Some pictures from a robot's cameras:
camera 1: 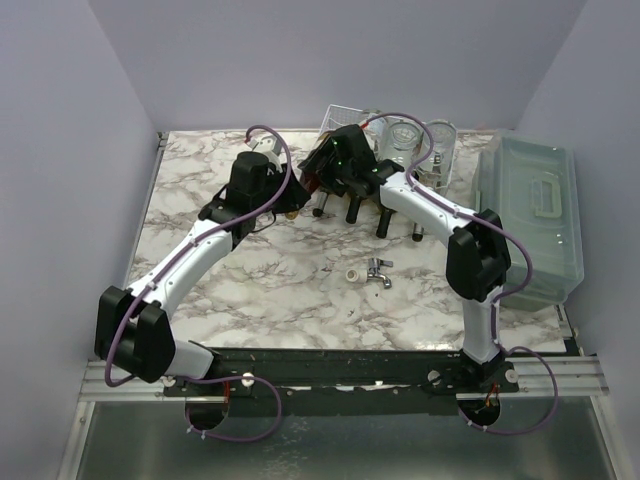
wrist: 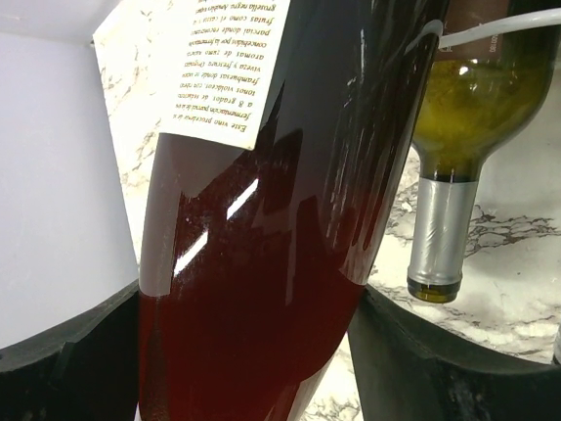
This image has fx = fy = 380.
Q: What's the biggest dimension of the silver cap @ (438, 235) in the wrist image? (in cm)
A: 5.5 cm
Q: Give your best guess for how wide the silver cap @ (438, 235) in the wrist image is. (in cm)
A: 2.6 cm
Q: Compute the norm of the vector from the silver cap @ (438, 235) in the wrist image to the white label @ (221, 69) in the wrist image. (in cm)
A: 16.3 cm
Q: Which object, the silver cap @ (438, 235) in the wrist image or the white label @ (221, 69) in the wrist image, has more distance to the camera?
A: The silver cap
